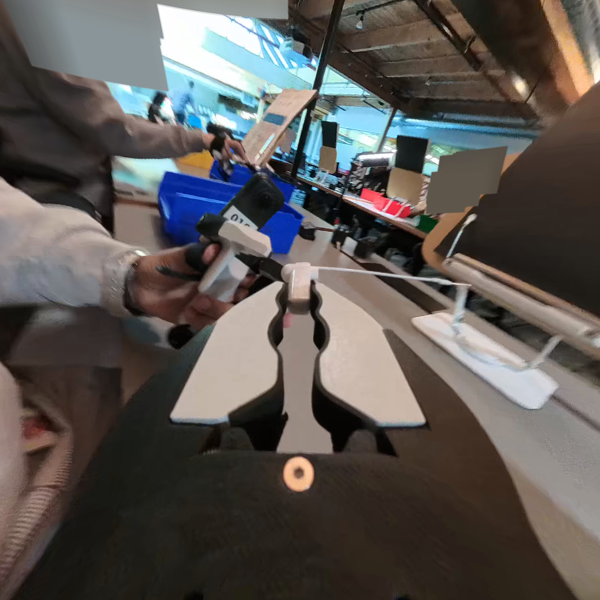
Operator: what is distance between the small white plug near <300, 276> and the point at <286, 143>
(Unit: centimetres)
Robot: 426.9 centimetres
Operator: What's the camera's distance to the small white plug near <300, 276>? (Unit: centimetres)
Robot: 13.8 centimetres
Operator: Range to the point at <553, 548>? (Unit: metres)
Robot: 0.216 metres
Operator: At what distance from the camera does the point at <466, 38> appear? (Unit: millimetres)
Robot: 3953 millimetres
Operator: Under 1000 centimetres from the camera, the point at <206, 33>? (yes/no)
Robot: Yes
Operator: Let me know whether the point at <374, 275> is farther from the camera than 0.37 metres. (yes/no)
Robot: Yes
